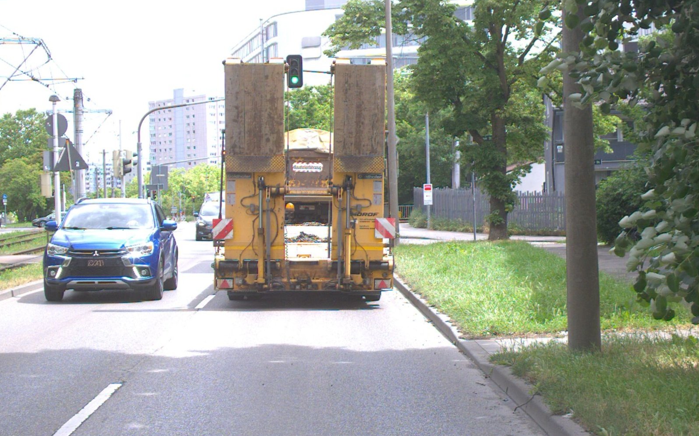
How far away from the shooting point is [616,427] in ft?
29.3

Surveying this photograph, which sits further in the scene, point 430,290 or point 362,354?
point 430,290

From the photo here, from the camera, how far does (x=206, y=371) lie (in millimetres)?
13567

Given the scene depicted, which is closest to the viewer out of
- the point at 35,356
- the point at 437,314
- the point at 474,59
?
the point at 35,356

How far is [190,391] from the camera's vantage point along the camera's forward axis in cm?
1205

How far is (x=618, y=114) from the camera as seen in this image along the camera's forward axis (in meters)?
10.3

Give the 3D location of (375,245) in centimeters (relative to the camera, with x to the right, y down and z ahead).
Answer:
(36, 38, 2061)

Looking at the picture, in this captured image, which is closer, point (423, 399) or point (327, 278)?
point (423, 399)

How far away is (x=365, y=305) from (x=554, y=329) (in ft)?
21.9

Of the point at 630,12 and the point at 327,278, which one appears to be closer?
the point at 630,12

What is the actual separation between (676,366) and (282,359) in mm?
4351

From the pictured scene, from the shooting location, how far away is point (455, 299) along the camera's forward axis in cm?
1999

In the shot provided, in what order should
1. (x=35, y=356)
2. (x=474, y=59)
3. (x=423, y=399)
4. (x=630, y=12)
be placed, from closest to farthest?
(x=630, y=12)
(x=423, y=399)
(x=35, y=356)
(x=474, y=59)

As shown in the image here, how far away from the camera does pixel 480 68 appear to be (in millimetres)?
43126

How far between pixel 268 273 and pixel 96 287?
4064 millimetres

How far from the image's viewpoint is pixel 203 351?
15.3m

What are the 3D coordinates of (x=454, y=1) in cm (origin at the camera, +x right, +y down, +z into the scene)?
(306, -627, 4369)

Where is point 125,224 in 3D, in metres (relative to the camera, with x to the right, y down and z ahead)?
(-3.80, 0.10, 25.51)

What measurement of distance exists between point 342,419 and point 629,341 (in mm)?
3486

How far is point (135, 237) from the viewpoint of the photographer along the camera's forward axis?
2296cm

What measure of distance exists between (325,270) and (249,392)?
8765 mm

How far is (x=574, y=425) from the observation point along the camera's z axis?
9435mm

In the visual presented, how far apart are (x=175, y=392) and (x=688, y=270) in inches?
175
